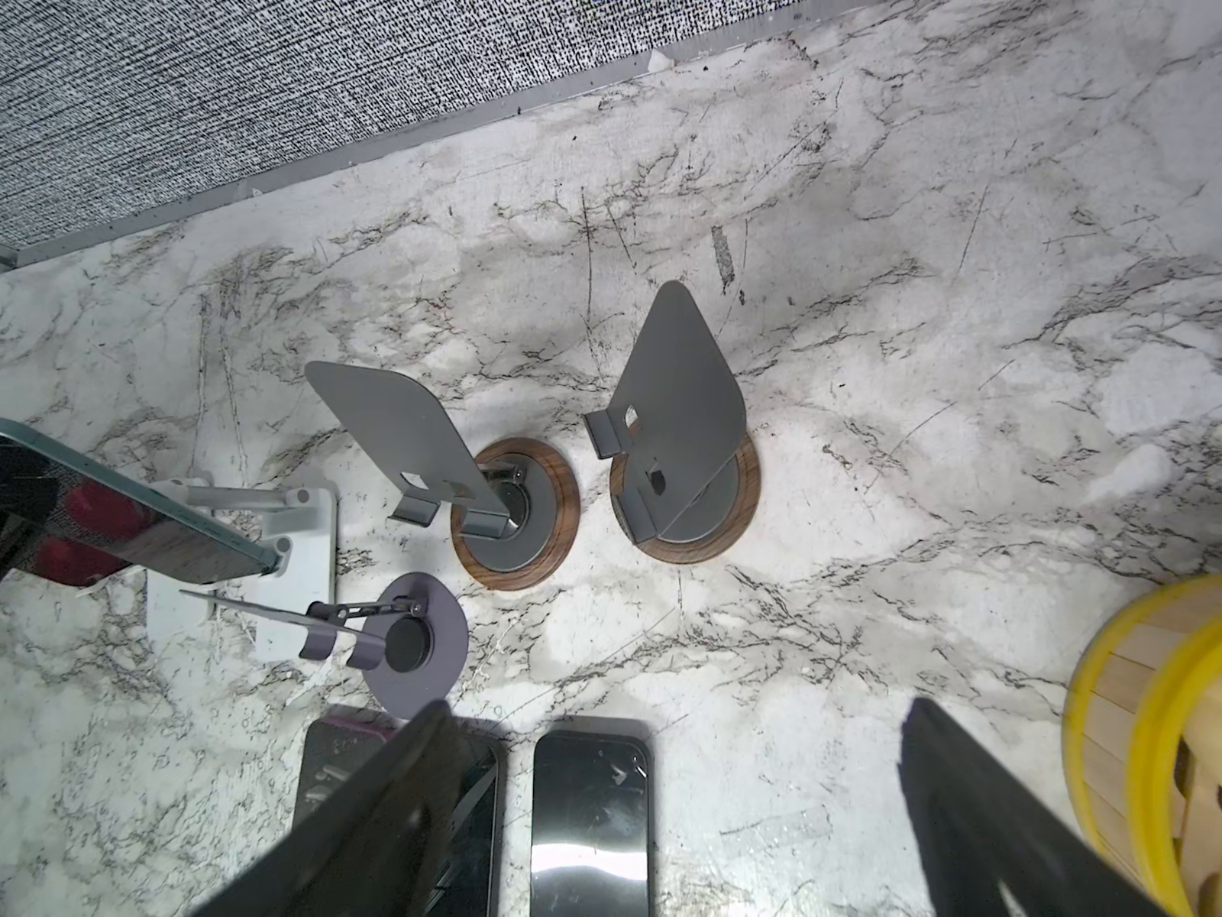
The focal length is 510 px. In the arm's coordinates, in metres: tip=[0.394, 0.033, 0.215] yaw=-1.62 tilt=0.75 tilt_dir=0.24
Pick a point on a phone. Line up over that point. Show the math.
Phone: at (593, 772)
Going straight down, the gripper lands at: (773, 635)
Error right in the picture ≈ -0.103 m
Error up in the picture ≈ -0.072 m
Picture right, in the arm's axes = (cos(yaw), sin(yaw)) = (cos(-1.62), sin(-1.62)) = (-0.049, -0.999)
Picture up, in the arm's axes = (-sin(yaw), cos(yaw)) = (0.999, -0.049)
Move = error right · picture right + error up · picture up = -0.103 · (-0.049, -0.999) + (-0.072) · (0.999, -0.049) = (-0.067, 0.106) m
New position = tip + move = (0.394, 0.033) + (-0.067, 0.106) = (0.327, 0.139) m
Distance to move = √((-0.067)² + 0.106²) = 0.125 m
Lined up already (within 0.02 m)? 0.125 ≥ 0.02, so no
